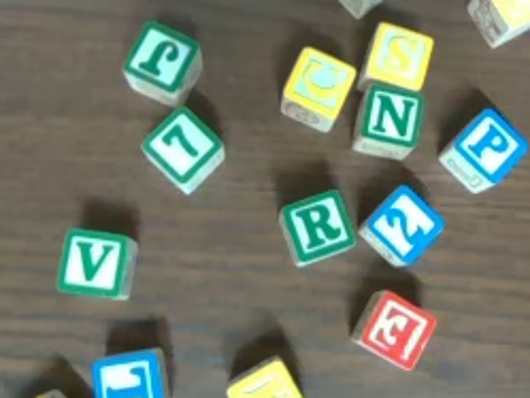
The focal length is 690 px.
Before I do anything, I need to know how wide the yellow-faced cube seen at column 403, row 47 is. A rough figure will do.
0.03 meters
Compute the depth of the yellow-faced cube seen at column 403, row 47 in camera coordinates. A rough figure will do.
0.36 meters
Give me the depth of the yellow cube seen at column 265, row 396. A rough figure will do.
0.33 meters
